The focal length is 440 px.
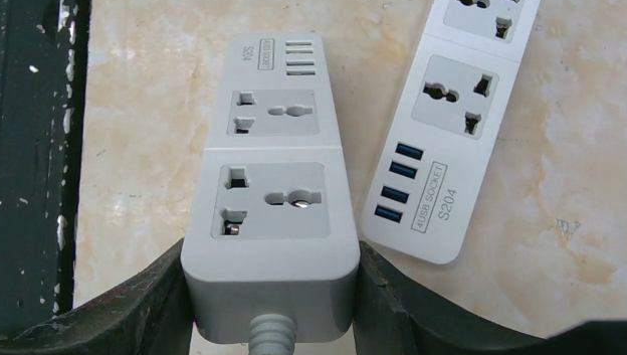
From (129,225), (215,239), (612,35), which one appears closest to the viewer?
(215,239)

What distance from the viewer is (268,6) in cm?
25.8

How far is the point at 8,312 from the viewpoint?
220mm

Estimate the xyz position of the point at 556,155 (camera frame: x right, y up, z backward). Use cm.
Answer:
(13.2, 1.2, -24.3)

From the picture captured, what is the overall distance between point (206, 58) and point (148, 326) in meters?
0.194

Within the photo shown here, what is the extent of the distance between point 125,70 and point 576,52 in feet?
0.850

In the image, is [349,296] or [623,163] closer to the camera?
[349,296]

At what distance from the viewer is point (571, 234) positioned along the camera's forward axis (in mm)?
235

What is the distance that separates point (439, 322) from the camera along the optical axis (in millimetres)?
80

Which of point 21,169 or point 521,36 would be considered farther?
point 21,169

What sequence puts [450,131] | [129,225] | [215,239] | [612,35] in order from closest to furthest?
[215,239] < [450,131] < [129,225] < [612,35]

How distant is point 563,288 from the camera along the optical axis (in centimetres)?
23.0

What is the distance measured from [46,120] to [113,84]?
4.3 cm

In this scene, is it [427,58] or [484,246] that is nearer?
[427,58]

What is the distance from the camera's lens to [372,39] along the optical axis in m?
0.254

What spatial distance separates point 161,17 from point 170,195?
0.353 ft

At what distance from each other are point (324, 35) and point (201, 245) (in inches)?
6.91

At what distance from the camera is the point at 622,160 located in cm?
24.3

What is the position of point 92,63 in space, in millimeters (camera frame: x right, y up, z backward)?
(-130, 67, -250)

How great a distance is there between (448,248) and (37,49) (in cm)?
25.4

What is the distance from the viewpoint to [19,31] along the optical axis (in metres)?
0.250

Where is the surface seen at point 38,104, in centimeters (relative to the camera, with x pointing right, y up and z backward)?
(-15.9, 4.3, -24.2)

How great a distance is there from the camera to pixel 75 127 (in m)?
0.242
